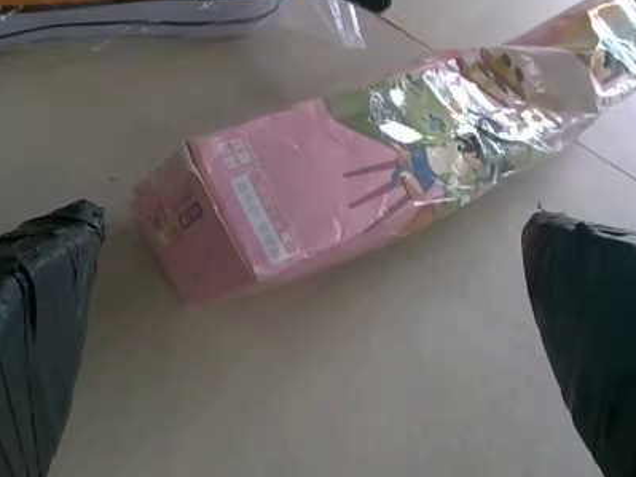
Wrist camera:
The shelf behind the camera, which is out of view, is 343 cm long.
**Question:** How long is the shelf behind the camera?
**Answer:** The shelf behind the camera is 343 cm long.

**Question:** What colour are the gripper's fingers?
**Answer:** The gripper's fingers are black.

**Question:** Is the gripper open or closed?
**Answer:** The gripper is open.

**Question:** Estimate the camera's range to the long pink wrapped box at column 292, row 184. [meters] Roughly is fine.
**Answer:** The long pink wrapped box at column 292, row 184 sits about 0.17 m away.

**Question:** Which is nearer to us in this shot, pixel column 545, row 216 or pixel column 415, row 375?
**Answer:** Pixel column 545, row 216, it seems.

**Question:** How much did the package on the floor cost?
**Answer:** Can't tell from the photo.

